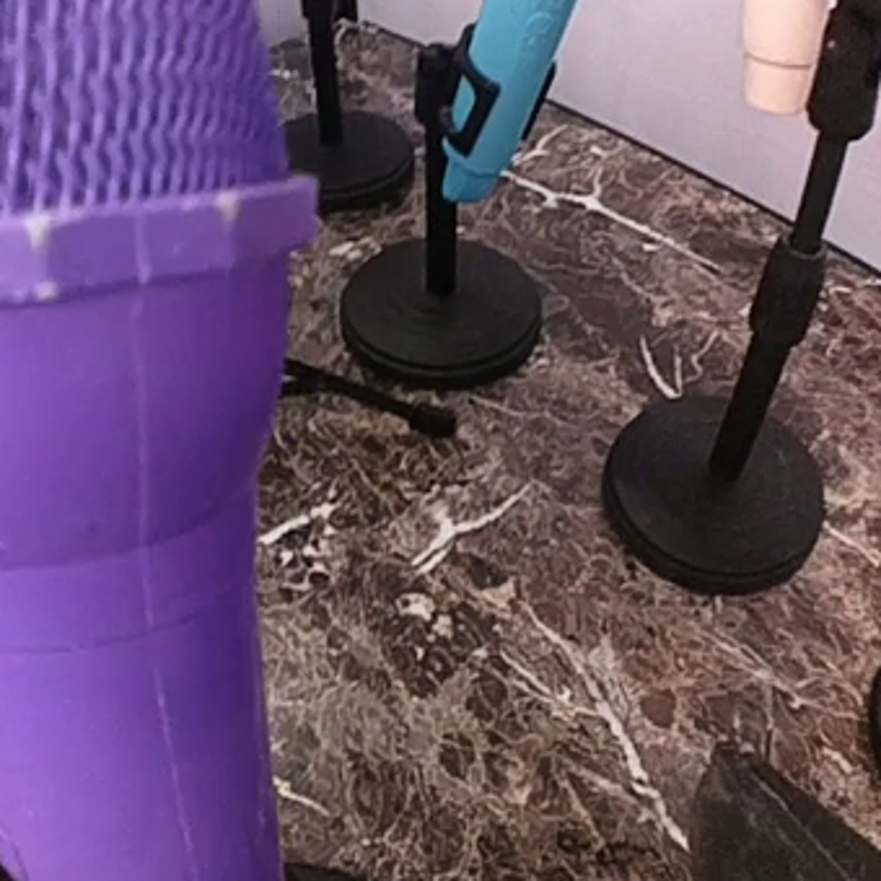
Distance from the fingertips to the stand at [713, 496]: 32.9cm.
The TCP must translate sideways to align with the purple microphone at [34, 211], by 1.9cm left.
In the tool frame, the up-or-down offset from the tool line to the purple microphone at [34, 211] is 7.3cm up.
